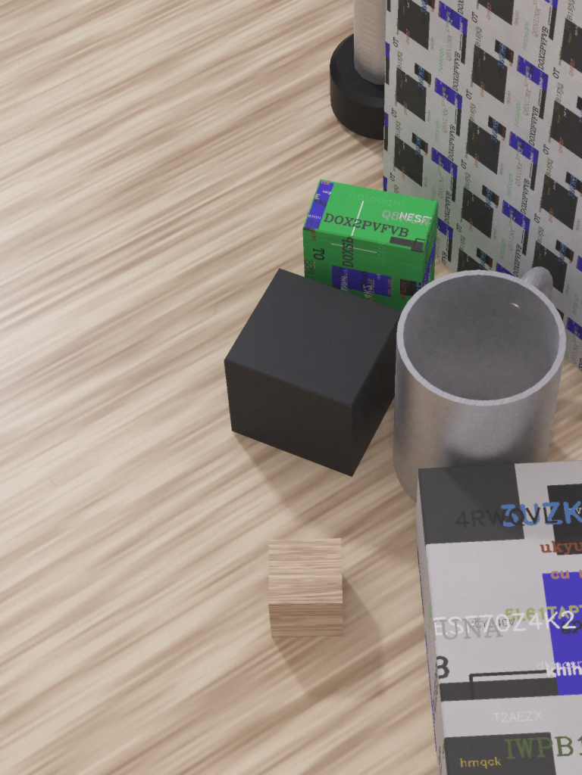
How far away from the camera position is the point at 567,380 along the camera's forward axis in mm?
917

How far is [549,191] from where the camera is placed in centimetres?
84.1

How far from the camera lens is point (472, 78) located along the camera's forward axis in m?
0.833

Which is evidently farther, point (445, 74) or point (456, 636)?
point (445, 74)

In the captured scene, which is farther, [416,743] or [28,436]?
[28,436]

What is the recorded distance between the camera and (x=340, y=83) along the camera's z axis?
1001 mm

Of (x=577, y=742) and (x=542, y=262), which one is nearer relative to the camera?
(x=577, y=742)

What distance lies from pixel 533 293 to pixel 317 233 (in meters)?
0.118

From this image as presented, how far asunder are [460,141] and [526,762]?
319 mm

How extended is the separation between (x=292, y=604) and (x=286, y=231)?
0.258 meters

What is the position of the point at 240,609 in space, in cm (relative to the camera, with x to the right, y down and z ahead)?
(-2.5, 10.9, 84.6)

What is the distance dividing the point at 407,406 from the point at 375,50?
254mm

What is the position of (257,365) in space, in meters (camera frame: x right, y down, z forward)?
(-0.017, -0.011, 0.849)

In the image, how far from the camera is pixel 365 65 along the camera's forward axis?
990 mm

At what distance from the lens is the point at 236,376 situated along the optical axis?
859 millimetres

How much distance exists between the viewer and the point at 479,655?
30.06 inches

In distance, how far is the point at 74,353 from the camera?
938mm

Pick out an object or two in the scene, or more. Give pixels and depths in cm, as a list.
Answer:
- block [305, 587]: 81.3 cm
- box [313, 371]: 84.5 cm
